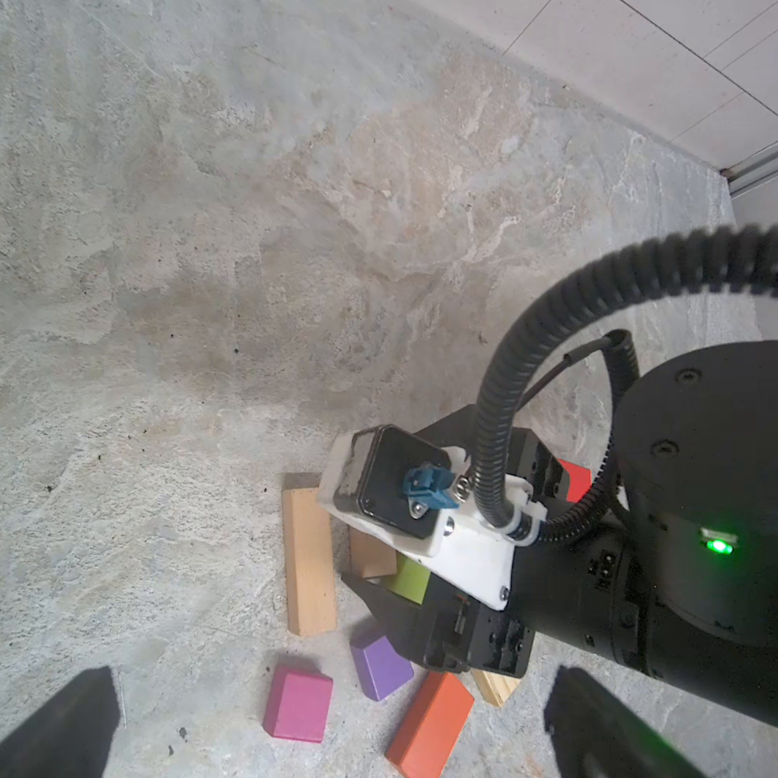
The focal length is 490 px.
axial distance tip to the magenta cube at pixel (x=301, y=692) (centimetres) ... 11.1
the magenta cube at pixel (x=301, y=692) lateral position vs fingertips (centimetres; count right as positive) ... -1.5
